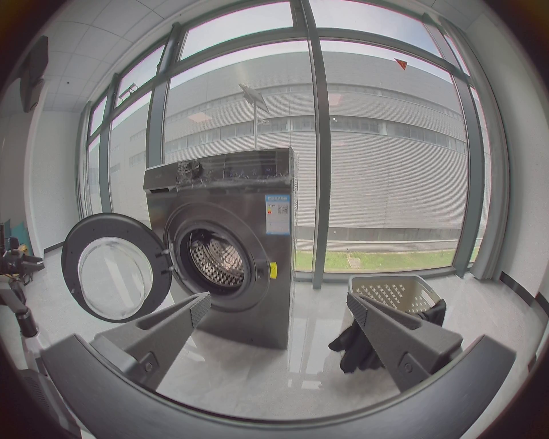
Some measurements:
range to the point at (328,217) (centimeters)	87.3
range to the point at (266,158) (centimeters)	36.8
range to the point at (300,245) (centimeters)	109.3
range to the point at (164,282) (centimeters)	48.7
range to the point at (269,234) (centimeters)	41.5
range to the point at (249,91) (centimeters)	89.8
